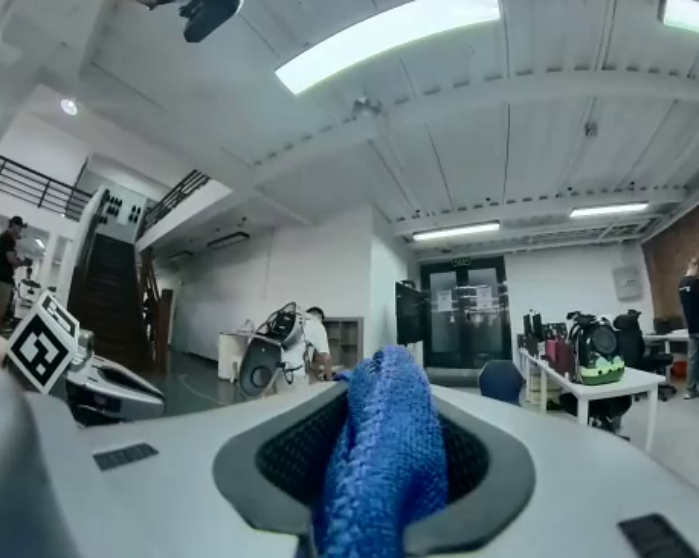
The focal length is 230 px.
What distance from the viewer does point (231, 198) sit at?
8.956 feet

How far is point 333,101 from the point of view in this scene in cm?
162.5

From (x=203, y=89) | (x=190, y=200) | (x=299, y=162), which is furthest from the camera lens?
(x=190, y=200)

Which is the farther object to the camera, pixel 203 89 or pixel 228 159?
pixel 228 159

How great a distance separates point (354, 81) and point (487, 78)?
101.9 cm

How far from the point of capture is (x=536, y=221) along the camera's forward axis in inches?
120.49

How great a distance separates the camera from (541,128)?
1482 millimetres

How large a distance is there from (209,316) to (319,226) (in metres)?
3.191

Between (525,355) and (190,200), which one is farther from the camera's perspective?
(190,200)

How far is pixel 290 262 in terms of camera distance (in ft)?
12.025

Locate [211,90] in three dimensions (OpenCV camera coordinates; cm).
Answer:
(-120.1, -153.9, 146.6)

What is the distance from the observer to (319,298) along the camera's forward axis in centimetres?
320.7

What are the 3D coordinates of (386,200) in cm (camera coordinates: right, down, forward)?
(51.2, -110.8, 309.6)

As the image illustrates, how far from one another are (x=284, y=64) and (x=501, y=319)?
5.147 m

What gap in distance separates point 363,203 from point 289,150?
131.8cm

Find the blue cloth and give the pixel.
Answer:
(383, 474)

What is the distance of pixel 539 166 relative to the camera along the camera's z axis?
1961mm

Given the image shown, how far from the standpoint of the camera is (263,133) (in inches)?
78.56
